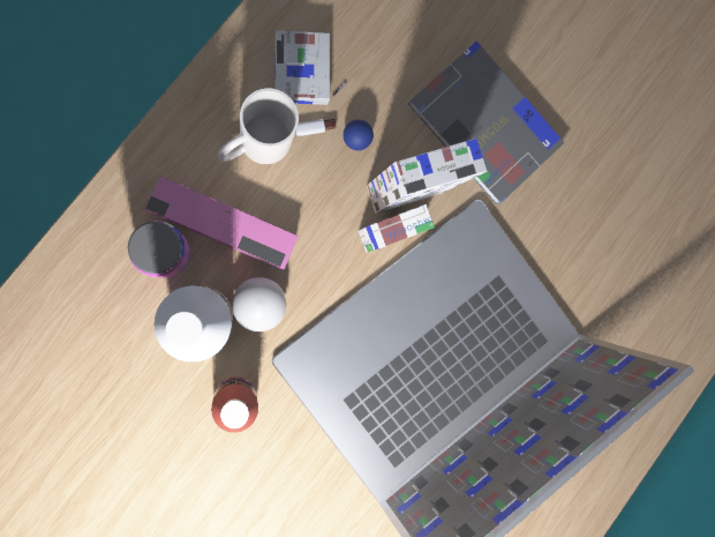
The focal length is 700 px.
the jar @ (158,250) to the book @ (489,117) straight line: 46.6 centimeters
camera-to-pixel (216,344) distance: 69.3 centimeters
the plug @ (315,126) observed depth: 90.9 centimeters
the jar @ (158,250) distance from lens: 77.9 centimeters
